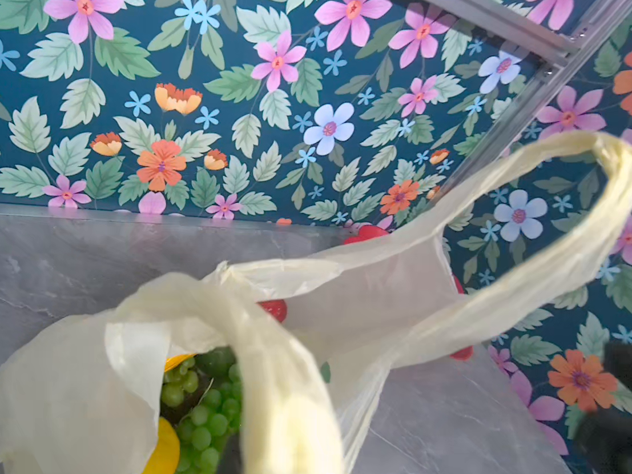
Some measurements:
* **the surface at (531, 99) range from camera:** 74.1 cm
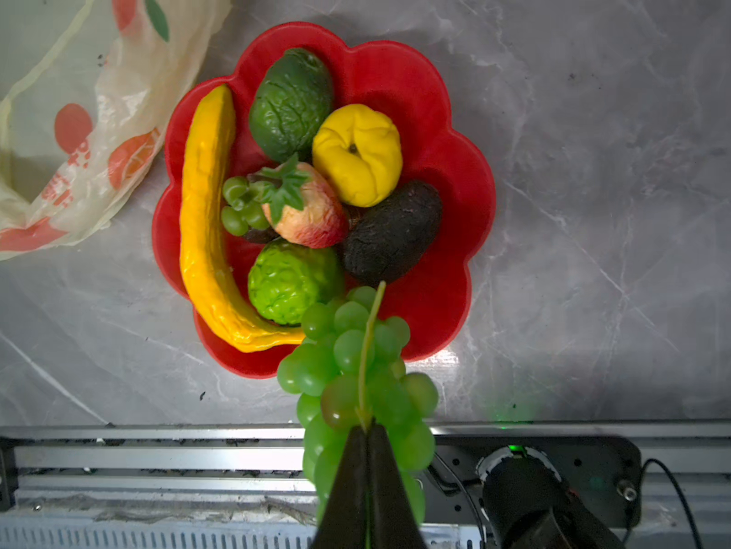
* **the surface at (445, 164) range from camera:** 22.2 cm
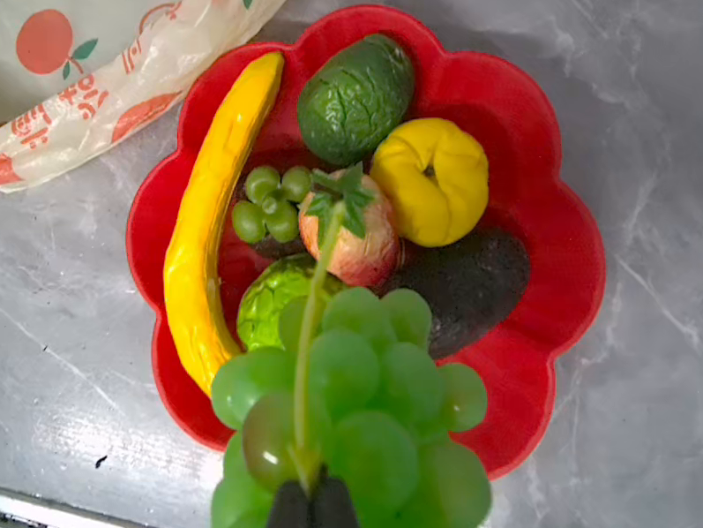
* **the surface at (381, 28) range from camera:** 32.9 cm
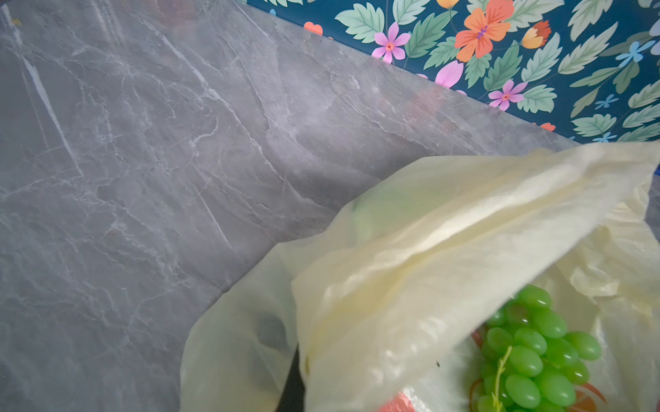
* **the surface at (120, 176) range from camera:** 18.8 cm
